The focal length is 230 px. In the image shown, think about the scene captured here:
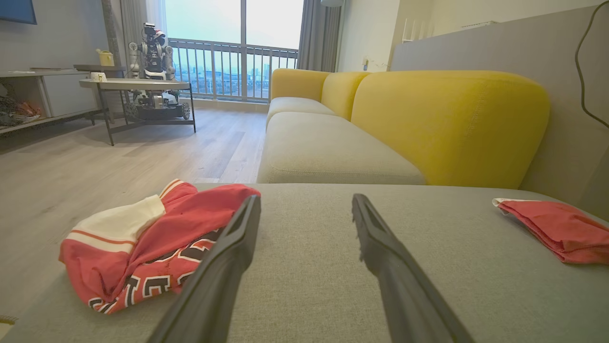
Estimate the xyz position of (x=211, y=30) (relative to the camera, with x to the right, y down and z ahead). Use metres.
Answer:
(-1.463, -2.353, 3.547)

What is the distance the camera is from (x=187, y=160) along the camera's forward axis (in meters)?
1.64

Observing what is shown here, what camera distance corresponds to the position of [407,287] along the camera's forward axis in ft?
0.21

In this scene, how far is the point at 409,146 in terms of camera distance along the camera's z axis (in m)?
0.96

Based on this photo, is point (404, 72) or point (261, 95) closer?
point (404, 72)

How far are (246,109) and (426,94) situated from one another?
11.147 ft

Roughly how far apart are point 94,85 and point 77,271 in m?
2.06

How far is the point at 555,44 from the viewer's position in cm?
70.1

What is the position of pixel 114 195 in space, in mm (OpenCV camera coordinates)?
(-952, 70, 1131)

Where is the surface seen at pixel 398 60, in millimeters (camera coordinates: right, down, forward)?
(711, -925, 1762)

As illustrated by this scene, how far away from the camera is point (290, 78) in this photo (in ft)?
9.39

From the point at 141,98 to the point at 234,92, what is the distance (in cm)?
158.6

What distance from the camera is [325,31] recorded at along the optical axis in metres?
3.45

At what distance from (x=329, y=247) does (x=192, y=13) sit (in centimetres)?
443.3

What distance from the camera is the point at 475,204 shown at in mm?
496

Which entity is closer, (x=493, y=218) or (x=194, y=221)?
(x=194, y=221)

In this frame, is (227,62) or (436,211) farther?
(227,62)

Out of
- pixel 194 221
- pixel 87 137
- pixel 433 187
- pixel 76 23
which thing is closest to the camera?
pixel 194 221

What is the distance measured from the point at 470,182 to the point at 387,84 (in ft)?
2.33

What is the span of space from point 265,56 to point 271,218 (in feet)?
13.07

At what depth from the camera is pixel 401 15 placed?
174.1 cm

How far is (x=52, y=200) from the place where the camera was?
1034 mm

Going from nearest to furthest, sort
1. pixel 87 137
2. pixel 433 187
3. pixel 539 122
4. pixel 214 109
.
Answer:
pixel 433 187 → pixel 539 122 → pixel 87 137 → pixel 214 109
